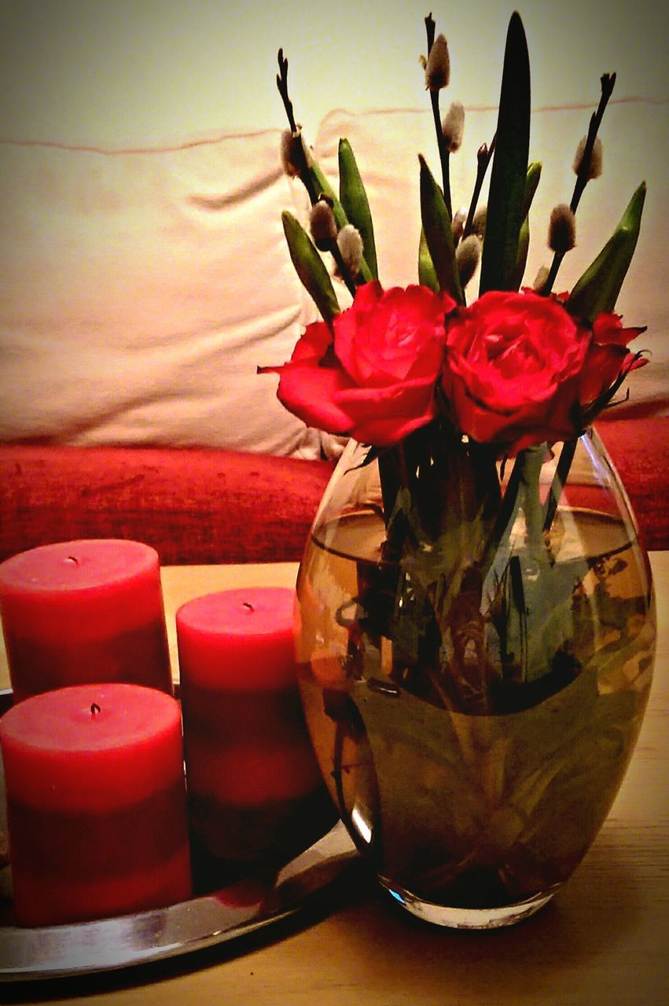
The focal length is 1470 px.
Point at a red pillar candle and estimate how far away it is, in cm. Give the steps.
Pixel: (247, 728)
Opposite edges: (230, 592), (261, 857)
Size in the image = √((261 − 230)² + (857 − 592)²) = 267 px
Physical size ≈ 13.5 cm
Distance from the camera = focal length × physical size ÷ size in the image = 1470 × 13.5 ÷ 267 = 74.3 cm
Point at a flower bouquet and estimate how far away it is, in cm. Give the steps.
Pixel: (466, 527)
Opposite edges: (431, 20), (480, 922)
Size in the image = √((480 − 431)² + (922 − 20)²) = 903 px
Physical size ≈ 38.7 cm
Distance from the camera = focal length × physical size ÷ size in the image = 1470 × 38.7 ÷ 903 = 63.0 cm
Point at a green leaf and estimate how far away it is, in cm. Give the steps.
Pixel: (507, 166)
Opposite edges: (497, 289), (519, 17)
Size in the image = √((519 − 497)² + (289 − 17)²) = 273 px
Physical size ≈ 11.4 cm
Distance from the camera = focal length × physical size ÷ size in the image = 1470 × 11.4 ÷ 273 = 61.4 cm
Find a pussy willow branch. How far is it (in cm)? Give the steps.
Pixel: (305, 166)
Opposite edges: (279, 49), (351, 295)
Size in the image = √((351 − 279)² + (295 − 49)²) = 256 px
Physical size ≈ 10.9 cm
Distance from the camera = focal length × physical size ÷ size in the image = 1470 × 10.9 ÷ 256 = 62.6 cm
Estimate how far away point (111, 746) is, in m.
0.66
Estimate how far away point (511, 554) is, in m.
0.62
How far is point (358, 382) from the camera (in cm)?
60.2
